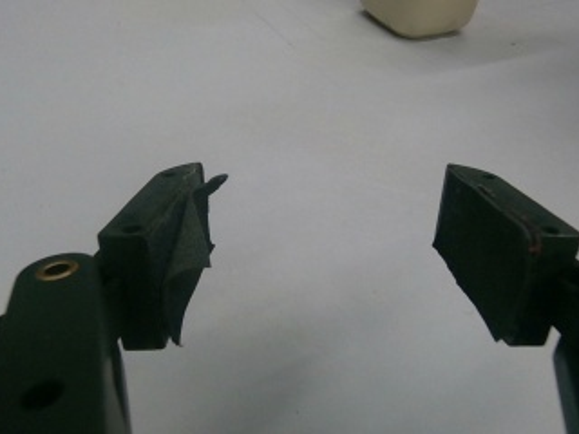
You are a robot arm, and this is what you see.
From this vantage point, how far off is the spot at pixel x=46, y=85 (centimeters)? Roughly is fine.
approximately 24 cm
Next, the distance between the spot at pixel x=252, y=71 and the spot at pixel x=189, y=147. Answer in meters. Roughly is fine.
approximately 0.09 m
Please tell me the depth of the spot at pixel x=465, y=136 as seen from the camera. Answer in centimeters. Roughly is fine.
approximately 24 cm
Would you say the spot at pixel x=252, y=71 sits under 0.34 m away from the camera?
yes
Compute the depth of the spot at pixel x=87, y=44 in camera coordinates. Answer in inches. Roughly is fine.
approximately 11 in
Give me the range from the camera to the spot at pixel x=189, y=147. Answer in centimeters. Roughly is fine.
approximately 21 cm
